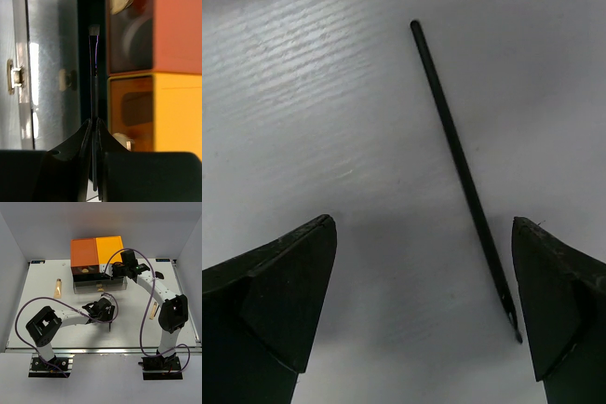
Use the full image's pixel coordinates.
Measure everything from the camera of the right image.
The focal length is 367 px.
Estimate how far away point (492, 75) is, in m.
0.160
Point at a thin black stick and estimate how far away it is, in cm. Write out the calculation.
Position in the image: (461, 168)
Opposite edges: (413, 20), (520, 341)
Size in the image = sqrt((520 - 413)^2 + (341 - 20)^2) = 338 px
True size: about 16.2 cm
Distance = focal length * true size / size in the image = 367 * 16.2 / 338 = 17.6 cm
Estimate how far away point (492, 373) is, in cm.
19.1
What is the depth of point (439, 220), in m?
0.170
